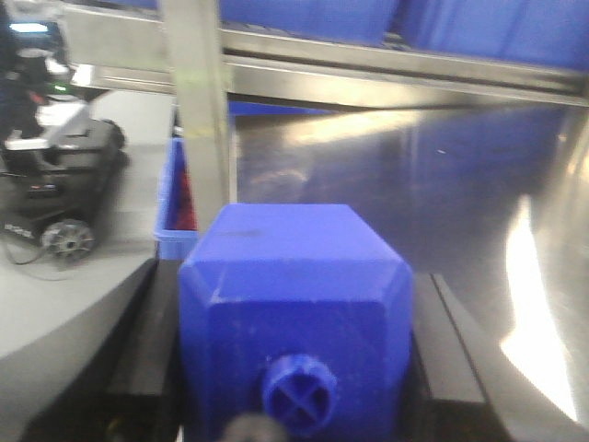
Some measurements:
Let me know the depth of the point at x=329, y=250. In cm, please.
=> 9.1 centimetres
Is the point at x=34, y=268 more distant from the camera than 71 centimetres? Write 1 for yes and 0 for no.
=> 1
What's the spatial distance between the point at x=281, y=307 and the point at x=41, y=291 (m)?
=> 1.515 metres
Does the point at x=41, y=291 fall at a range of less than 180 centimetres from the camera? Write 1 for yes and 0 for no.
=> 1
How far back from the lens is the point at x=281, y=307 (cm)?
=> 7.5 centimetres
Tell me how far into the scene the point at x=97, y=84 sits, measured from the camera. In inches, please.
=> 24.2 inches
